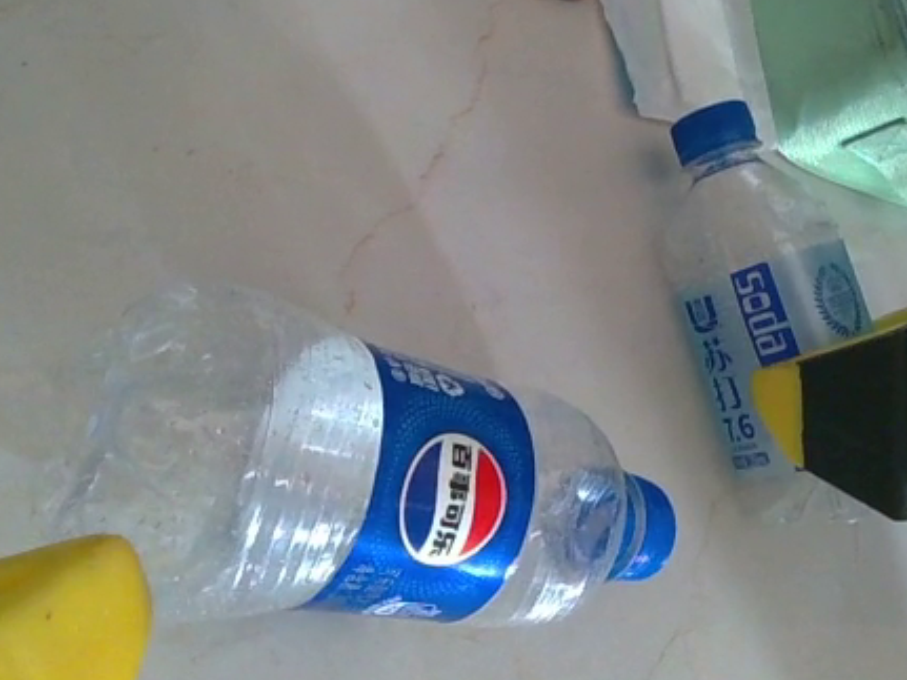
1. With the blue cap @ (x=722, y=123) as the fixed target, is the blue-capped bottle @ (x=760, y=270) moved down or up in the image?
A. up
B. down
A. up
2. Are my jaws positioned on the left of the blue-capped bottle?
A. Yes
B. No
A. Yes
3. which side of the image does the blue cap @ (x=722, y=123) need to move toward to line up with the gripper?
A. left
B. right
A. left
